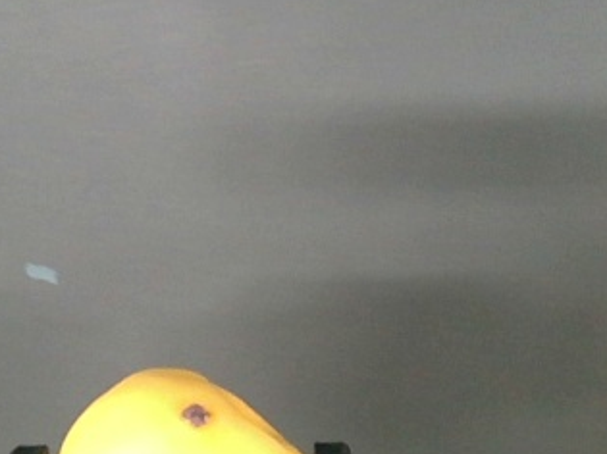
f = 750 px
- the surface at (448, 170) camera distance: 28.5 cm
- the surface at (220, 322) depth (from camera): 30.3 cm
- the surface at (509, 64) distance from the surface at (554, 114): 2.5 cm
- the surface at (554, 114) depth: 27.9 cm
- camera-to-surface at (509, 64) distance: 27.5 cm
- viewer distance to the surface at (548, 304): 29.9 cm
